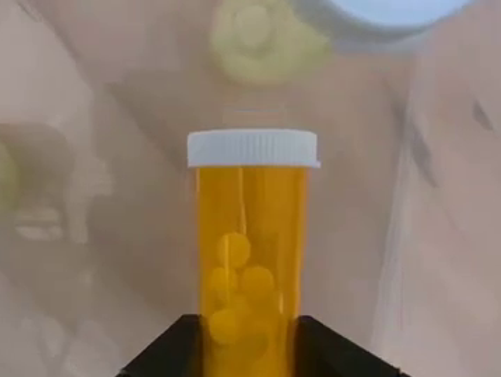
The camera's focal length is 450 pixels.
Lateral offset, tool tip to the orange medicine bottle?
0.002m to the left.
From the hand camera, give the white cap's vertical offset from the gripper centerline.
0.045m up.
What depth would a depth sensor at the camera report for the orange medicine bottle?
0.091m.
